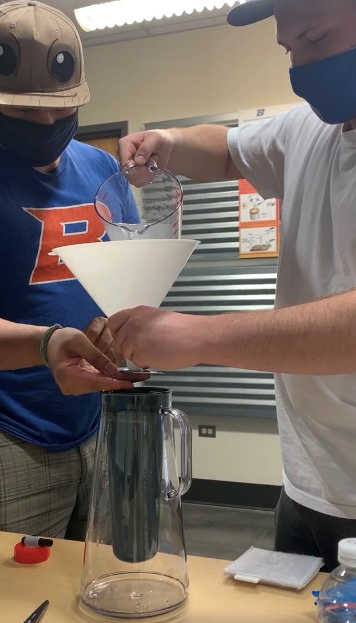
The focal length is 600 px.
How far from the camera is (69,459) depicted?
1.27 metres

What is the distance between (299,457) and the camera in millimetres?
1094

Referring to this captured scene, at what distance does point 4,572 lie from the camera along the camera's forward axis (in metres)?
0.92

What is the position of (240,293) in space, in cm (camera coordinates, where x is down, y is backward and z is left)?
(-10, -341, -36)

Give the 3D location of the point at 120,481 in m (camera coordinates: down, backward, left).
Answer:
(0.23, -0.82, 0.08)

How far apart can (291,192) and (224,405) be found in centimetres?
242

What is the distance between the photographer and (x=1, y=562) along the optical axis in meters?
0.96

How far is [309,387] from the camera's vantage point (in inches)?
40.9

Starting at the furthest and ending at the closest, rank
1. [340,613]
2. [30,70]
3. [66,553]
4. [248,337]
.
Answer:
[30,70]
[66,553]
[248,337]
[340,613]

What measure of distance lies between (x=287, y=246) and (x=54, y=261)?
49cm

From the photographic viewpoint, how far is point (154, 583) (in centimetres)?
86

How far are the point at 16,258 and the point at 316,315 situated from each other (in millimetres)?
719

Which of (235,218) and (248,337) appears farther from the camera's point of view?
(235,218)

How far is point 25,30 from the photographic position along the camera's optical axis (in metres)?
1.16

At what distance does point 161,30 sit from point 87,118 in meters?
0.69

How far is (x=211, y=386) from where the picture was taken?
3.46m

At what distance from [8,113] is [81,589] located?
899mm

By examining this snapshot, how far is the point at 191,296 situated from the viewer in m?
3.54

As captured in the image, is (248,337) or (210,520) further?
(210,520)

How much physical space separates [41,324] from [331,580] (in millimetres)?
816

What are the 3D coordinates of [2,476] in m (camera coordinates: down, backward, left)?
(0.32, -1.17, 0.34)

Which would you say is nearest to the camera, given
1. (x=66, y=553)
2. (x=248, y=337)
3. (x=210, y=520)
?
(x=248, y=337)

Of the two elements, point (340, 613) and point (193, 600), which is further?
point (193, 600)
